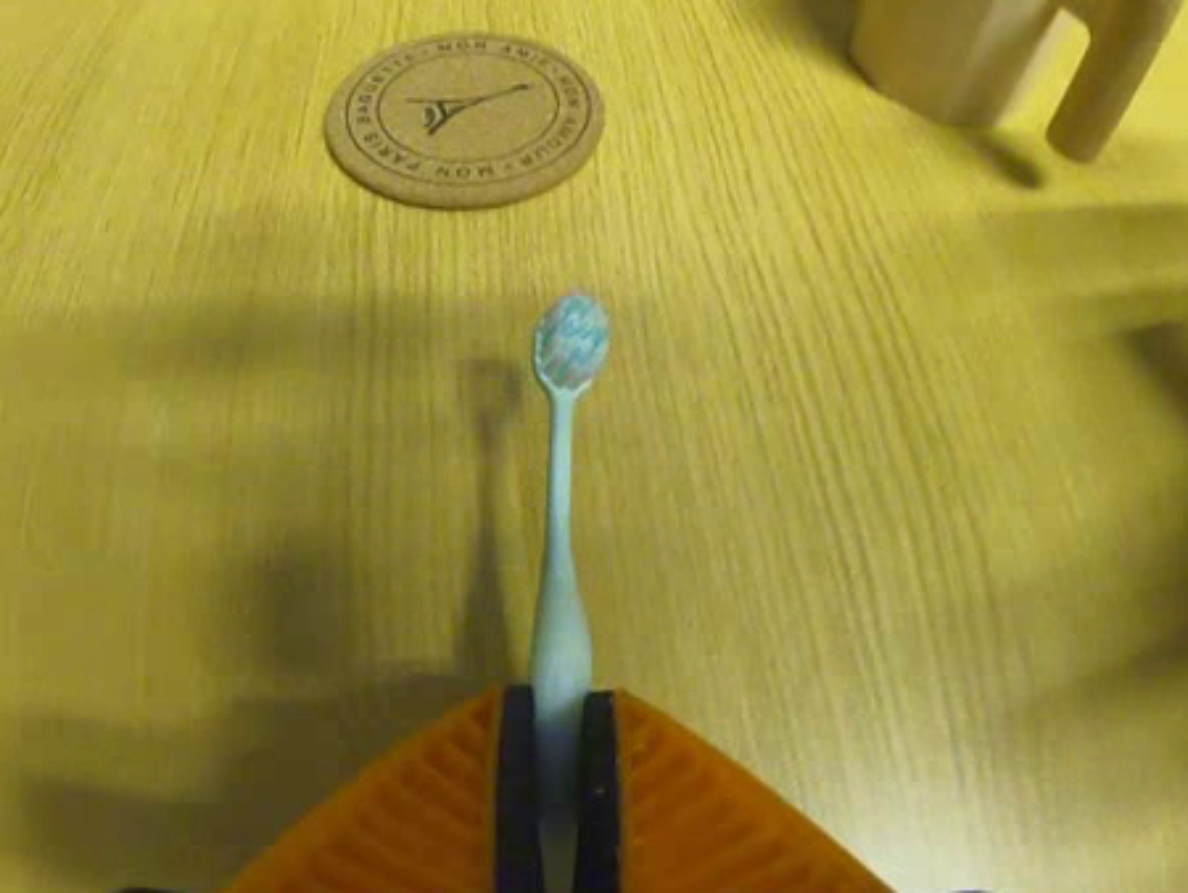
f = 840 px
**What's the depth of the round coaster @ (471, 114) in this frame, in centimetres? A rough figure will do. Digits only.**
26

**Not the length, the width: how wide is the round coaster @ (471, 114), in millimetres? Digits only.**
88

